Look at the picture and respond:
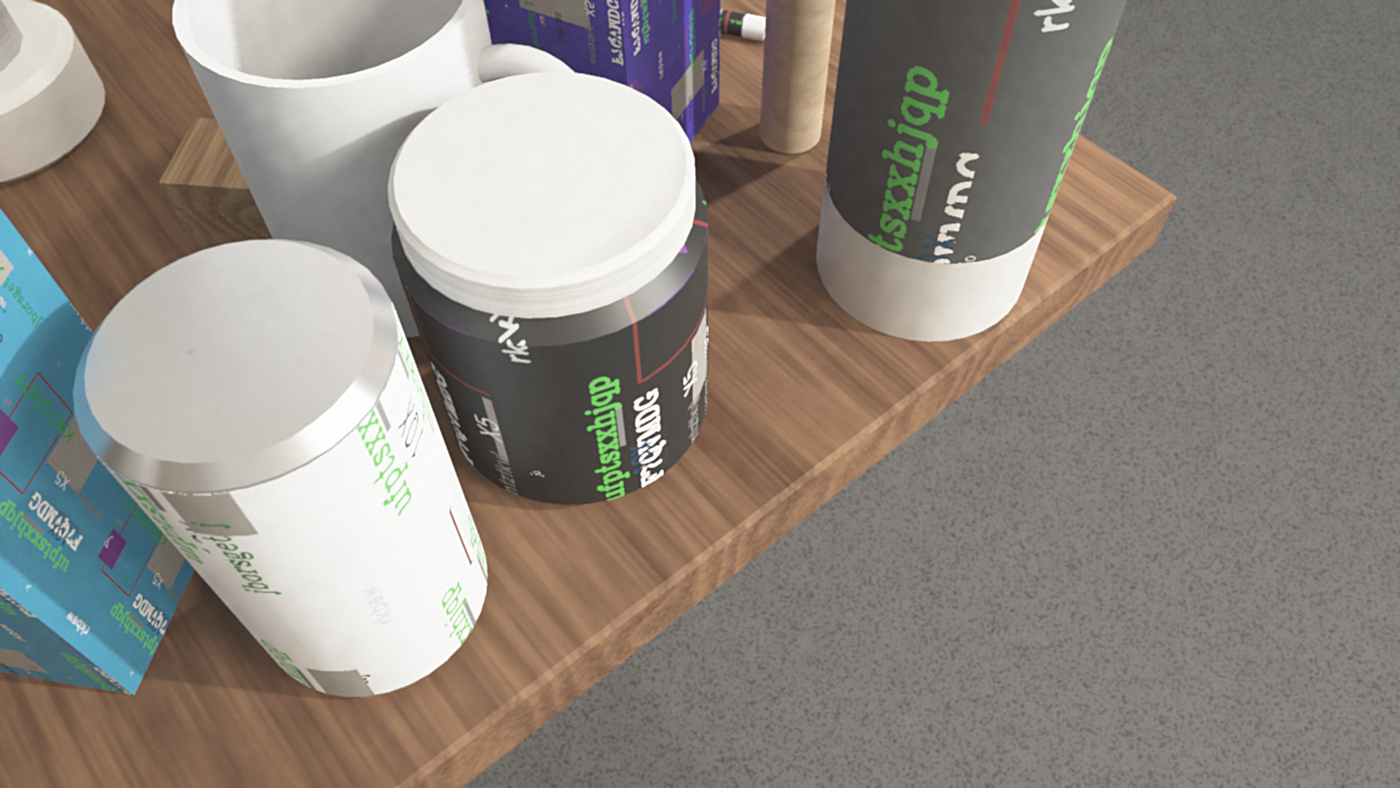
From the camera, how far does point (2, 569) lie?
247mm

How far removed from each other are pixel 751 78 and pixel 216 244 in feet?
0.732

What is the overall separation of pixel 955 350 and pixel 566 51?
16.7cm

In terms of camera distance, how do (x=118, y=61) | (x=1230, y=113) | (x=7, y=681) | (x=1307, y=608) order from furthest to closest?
(x=1230, y=113)
(x=1307, y=608)
(x=118, y=61)
(x=7, y=681)

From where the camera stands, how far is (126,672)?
0.300 meters

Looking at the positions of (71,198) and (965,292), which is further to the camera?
(71,198)

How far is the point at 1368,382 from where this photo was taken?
1.118 m

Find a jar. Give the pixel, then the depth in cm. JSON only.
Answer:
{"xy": [558, 281], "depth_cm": 25.6}

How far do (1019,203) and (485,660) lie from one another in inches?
8.20

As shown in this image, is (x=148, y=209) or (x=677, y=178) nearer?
(x=677, y=178)

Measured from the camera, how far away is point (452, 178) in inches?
10.79

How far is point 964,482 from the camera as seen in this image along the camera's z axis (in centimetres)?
105.2

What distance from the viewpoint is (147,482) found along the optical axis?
209mm

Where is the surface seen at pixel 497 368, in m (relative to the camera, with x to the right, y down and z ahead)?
(-0.052, -0.007, 0.279)

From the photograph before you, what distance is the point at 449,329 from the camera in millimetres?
273

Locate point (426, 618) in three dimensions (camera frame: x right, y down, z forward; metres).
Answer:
(-0.072, 0.059, 0.283)

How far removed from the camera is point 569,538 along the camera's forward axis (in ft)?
1.094

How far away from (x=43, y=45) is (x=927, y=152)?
0.343 metres
